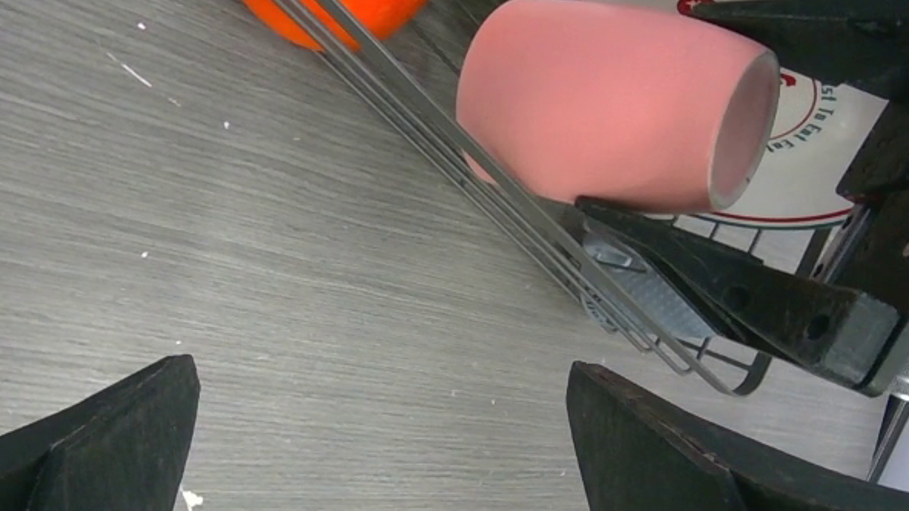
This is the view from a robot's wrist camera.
What's the depth of the pink mug at 614,100 in this frame in centimeters? Leave out the unit.
23.3
How long is the pink mug at 614,100 from one end to the other in centimeters? Leave out the unit.
11.9
Is the pink mug at 614,100's width bigger than 10cm? Answer yes or no.
no
